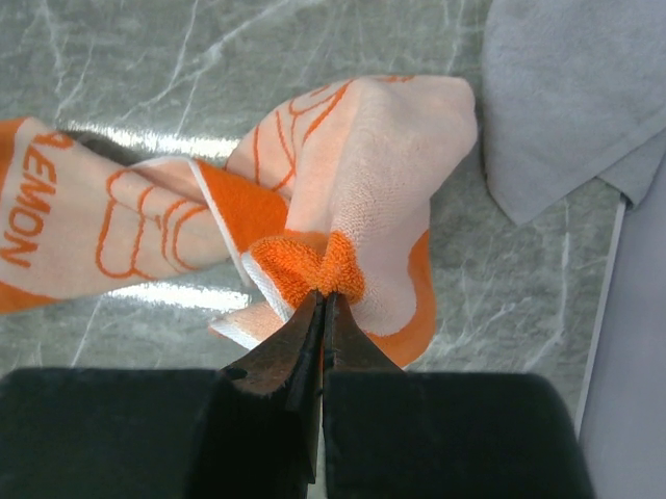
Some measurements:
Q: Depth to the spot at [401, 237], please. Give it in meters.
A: 0.175m
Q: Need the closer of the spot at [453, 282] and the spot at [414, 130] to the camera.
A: The spot at [414, 130]
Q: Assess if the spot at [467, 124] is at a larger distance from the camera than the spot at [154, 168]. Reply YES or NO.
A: NO
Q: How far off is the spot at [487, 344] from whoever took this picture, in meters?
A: 0.377m
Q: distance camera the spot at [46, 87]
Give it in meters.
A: 0.363m
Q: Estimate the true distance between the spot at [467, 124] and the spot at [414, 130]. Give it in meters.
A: 0.042m
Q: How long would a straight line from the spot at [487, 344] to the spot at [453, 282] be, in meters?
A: 0.068m
